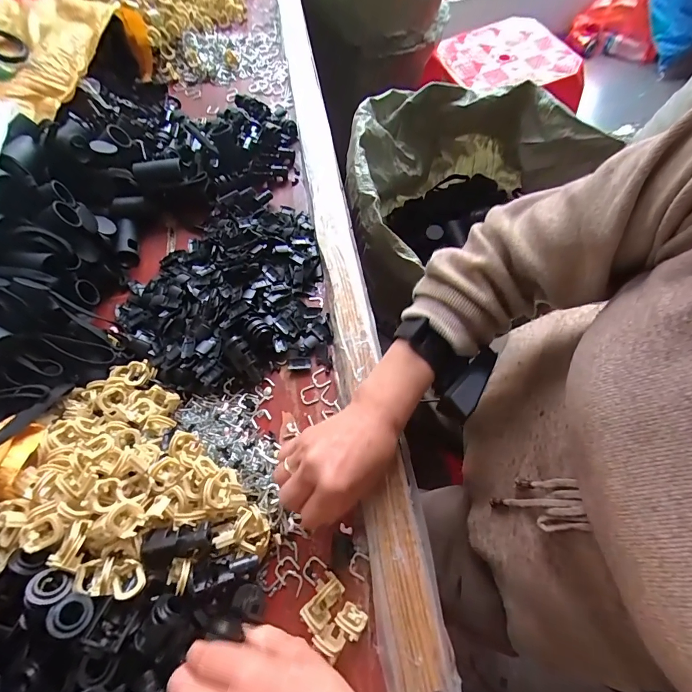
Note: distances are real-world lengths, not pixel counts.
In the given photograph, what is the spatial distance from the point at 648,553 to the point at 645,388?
0.275ft

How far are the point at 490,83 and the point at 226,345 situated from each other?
85.7 cm

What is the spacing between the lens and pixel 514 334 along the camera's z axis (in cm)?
45.0

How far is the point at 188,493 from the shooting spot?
322mm

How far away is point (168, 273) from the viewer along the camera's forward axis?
48.1 centimetres

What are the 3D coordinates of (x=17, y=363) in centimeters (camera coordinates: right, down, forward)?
(-32.5, 1.7, 37.7)

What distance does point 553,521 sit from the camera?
28.9 cm

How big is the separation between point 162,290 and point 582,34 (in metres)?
1.695

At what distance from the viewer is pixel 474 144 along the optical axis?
0.735 m

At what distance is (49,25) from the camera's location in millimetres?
571

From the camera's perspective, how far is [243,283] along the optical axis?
435 mm

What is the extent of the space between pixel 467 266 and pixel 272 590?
1.055ft

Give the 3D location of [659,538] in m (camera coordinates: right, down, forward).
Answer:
(0.156, 0.096, 0.190)

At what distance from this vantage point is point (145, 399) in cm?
37.9

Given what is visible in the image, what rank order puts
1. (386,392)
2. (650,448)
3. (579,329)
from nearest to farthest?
(650,448)
(386,392)
(579,329)

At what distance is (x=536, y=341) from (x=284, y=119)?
1.582 ft

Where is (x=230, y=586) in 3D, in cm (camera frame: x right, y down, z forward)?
(-8.9, 18.5, 29.3)

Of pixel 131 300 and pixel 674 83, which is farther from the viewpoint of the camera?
pixel 674 83

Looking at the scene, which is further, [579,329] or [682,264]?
[579,329]

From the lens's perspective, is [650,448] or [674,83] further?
[674,83]

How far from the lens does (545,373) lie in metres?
0.352

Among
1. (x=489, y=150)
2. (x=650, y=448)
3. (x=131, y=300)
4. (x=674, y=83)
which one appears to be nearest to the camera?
(x=650, y=448)

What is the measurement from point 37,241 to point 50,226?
0.022m
